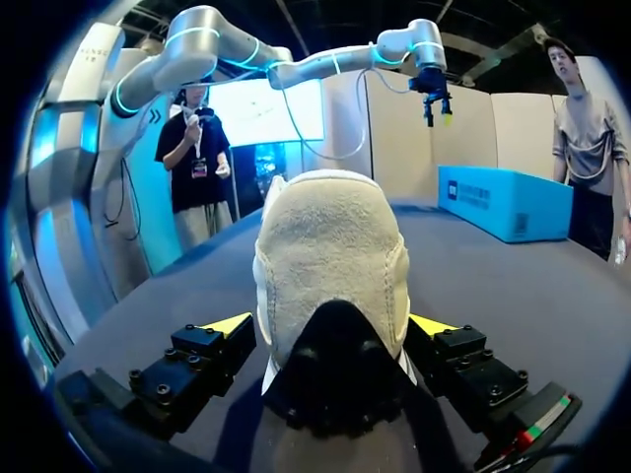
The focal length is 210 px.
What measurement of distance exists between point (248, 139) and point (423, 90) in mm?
1509

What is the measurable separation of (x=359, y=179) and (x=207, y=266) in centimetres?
31.2

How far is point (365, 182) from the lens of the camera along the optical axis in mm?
63

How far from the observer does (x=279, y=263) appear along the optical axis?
0.064 metres

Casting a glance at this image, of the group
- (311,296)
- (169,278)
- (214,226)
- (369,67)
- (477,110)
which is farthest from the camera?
(477,110)

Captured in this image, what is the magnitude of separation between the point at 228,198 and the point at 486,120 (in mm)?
2524

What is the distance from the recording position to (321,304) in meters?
0.060

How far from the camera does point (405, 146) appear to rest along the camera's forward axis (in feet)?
5.318

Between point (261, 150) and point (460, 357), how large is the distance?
2.360m

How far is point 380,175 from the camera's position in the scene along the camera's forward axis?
1711 millimetres

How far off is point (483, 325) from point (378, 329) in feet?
0.480

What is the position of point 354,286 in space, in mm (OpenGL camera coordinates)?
(8, -13, -61)

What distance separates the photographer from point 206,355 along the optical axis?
64 millimetres

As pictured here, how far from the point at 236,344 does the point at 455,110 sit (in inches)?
91.41

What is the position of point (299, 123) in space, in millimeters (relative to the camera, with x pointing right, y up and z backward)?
(-266, 1048, -1602)

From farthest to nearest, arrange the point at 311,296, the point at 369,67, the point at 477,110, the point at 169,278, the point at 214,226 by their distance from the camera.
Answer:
the point at 477,110, the point at 214,226, the point at 369,67, the point at 169,278, the point at 311,296

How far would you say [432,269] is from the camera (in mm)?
245

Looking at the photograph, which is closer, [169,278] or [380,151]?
[169,278]

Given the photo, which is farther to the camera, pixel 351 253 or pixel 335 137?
pixel 335 137

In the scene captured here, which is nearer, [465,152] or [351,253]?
[351,253]

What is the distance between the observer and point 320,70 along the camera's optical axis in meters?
0.515

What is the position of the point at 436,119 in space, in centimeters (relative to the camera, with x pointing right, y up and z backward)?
(101.2, 116.4, -152.2)

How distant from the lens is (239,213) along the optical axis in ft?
5.831
